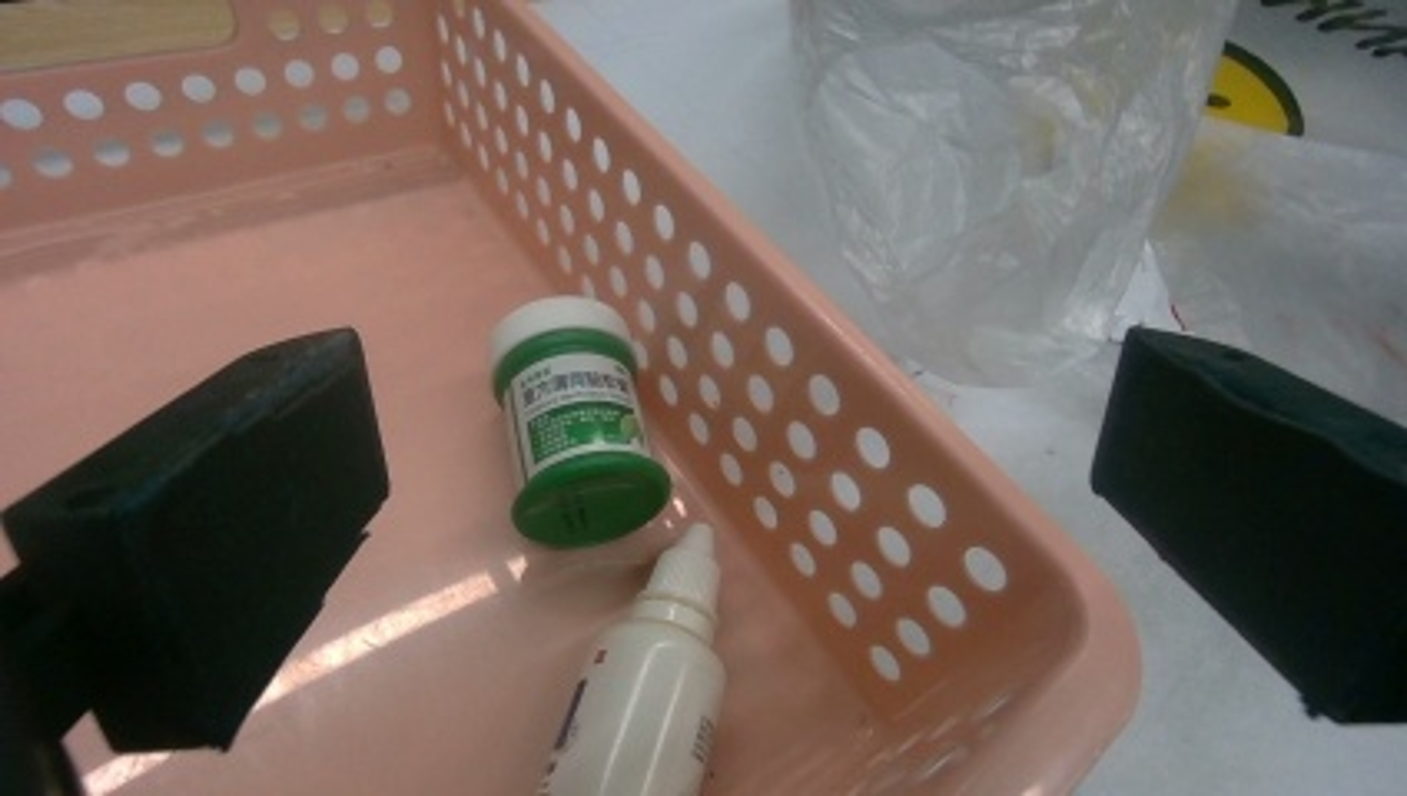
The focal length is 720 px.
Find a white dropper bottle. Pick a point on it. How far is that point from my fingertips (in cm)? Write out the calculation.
Where the fingertips would meet: at (736, 367), depth ~ 10.8 cm
White dropper bottle: at (648, 698), depth ~ 14.3 cm
Forward = object depth - fingertip depth = 14.3 - 10.8 = 3.5 cm
Right of the fingertips ~ -1.6 cm
Down from the fingertips ~ 6.4 cm
Distance = sqrt(forward**2 + right**2 + down**2) = sqrt(3.5**2 + (-1.6)**2 + 6.4**2) = 7.5 cm
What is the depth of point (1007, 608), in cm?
12.7
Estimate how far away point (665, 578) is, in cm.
16.4
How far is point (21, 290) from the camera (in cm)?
21.3
